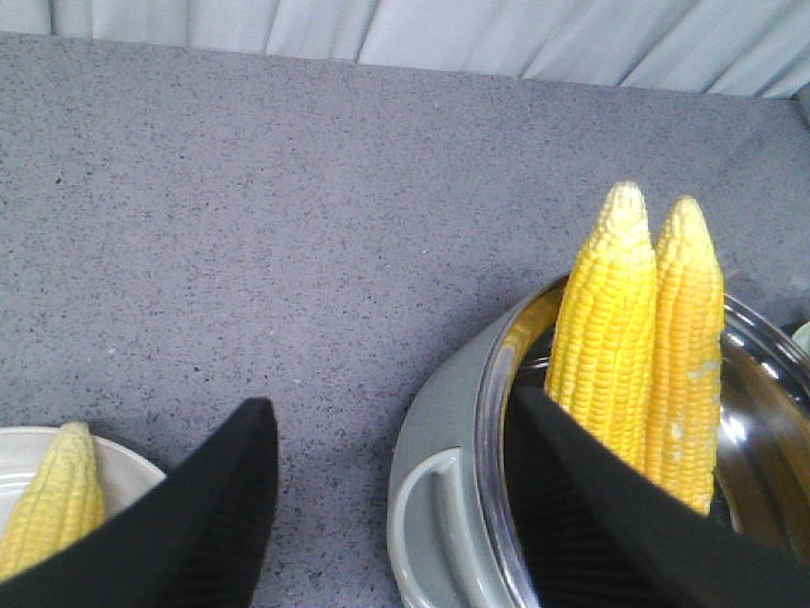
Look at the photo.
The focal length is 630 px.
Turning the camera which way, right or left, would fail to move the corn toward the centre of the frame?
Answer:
left
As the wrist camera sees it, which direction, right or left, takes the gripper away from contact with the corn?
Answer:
left
